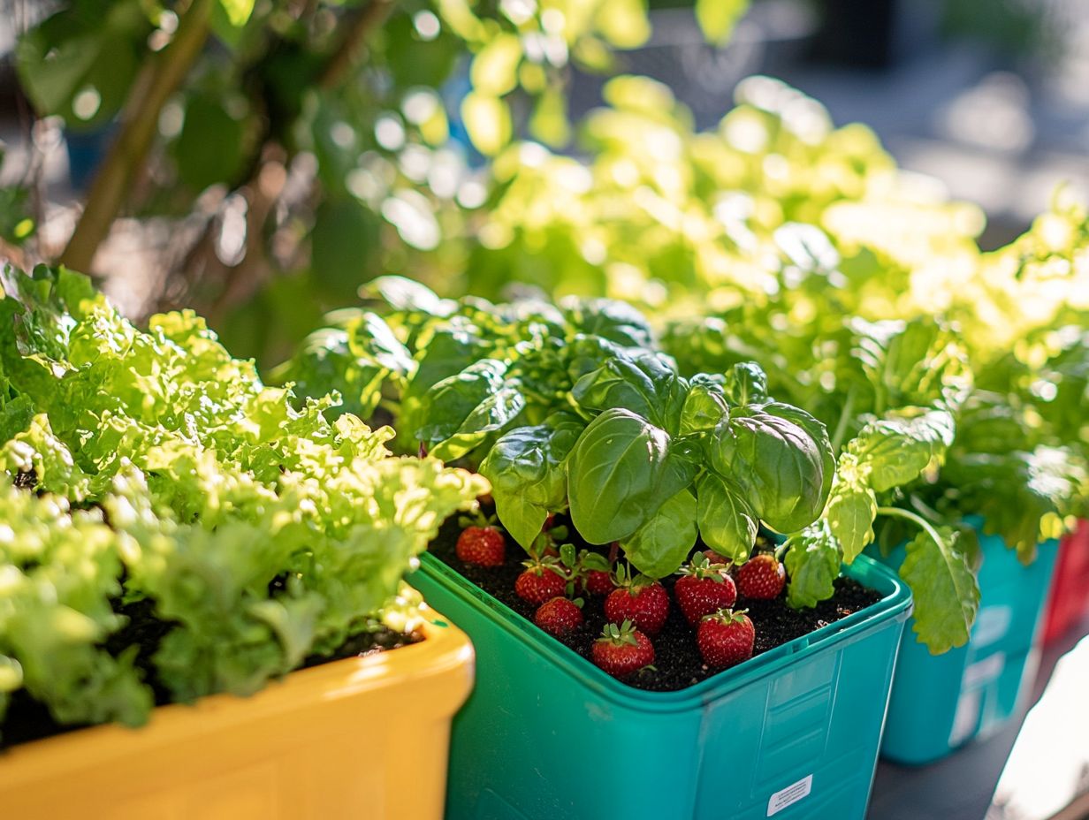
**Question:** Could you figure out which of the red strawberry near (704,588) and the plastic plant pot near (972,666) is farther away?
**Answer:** plastic plant pot

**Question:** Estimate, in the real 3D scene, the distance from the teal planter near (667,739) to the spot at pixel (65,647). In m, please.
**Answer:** 0.27

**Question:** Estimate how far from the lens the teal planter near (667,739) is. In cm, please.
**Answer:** 75

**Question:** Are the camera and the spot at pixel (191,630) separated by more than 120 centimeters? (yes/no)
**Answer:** No.

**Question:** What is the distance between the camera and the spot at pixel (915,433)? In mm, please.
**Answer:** 889

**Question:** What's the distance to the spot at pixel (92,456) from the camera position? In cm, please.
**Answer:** 80

